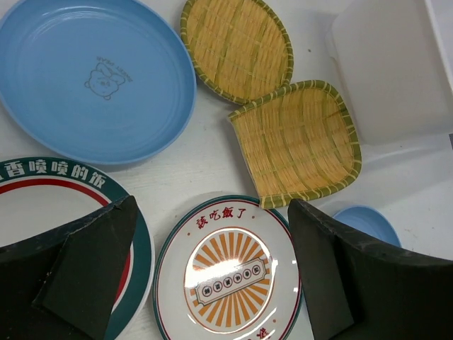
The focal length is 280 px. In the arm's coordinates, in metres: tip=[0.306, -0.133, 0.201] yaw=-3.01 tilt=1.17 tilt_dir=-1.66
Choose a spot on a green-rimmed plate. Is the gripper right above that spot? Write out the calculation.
Green-rimmed plate: at (42, 205)
Spot straight below the gripper: (146, 219)
Gap right in the image ≈ -0.096 m
Gap up in the image ≈ 0.011 m
Image right, in the arm's axes = (cos(yaw), sin(yaw)) = (cos(-3.01), sin(-3.01)) = (-0.991, -0.131)
Image up, in the arm's axes = (-sin(yaw), cos(yaw)) = (0.131, -0.991)
Move = gap right × image right + gap up × image up = -0.096 × (-0.991, -0.131) + 0.011 × (0.131, -0.991) = (0.097, 0.002) m
Goal = tip + move = (0.306, -0.133) + (0.097, 0.002) = (0.403, -0.131) m
Distance to move = √(0.097² + 0.002²) = 0.097 m
Lined up (within 0.02 m)? 0.097 ≥ 0.02, so no
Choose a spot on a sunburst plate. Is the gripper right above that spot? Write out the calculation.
Sunburst plate: at (226, 273)
Spot straight below the gripper: (146, 219)
Gap right in the image ≈ 0.105 m
Gap up in the image ≈ -0.059 m
Image right, in the arm's axes = (cos(yaw), sin(yaw)) = (cos(-3.01), sin(-3.01)) = (-0.991, -0.131)
Image up, in the arm's axes = (-sin(yaw), cos(yaw)) = (0.131, -0.991)
Move = gap right × image right + gap up × image up = 0.105 × (-0.991, -0.131) + (-0.059) × (0.131, -0.991) = (-0.112, 0.045) m
Goal = tip + move = (0.306, -0.133) + (-0.112, 0.045) = (0.194, -0.088) m
Distance to move = √((-0.112)² + 0.045²) = 0.121 m
Lined up (within 0.02 m)? 0.121 ≥ 0.02, so no
